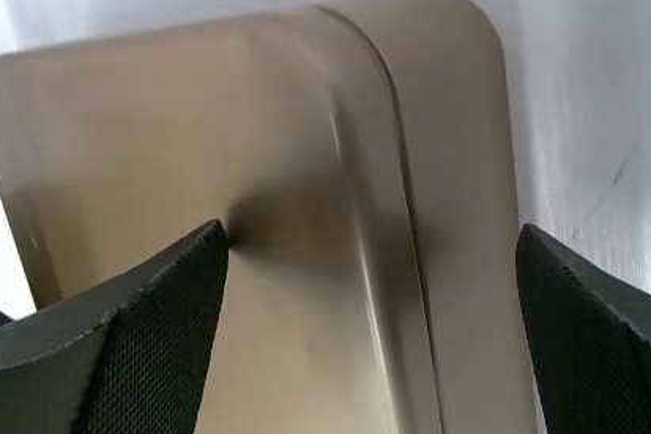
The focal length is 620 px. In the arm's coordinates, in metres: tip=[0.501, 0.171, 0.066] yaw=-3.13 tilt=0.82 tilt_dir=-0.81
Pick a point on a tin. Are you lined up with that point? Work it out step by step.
Tin: pixel (271, 259)
Going straight down, the gripper lands at: (370, 236)
Gap right in the picture ≈ -0.013 m
Gap up in the picture ≈ -0.002 m
Picture right, in the arm's axes = (cos(yaw), sin(yaw)) = (cos(-3.13), sin(-3.13)) = (-1.000, -0.012)
Picture up, in the arm's axes = (-sin(yaw), cos(yaw)) = (0.012, -1.000)
Move = gap right × picture right + gap up × picture up = -0.013 × (-1.000, -0.012) + (-0.002) × (0.012, -1.000) = (0.013, 0.002) m
Goal = tip + move = (0.501, 0.171) + (0.013, 0.002) = (0.514, 0.173) m
Length of the move = √(0.013² + 0.002²) = 0.013 m
Lined up (within 0.02 m)? 0.013 < 0.02, so yes
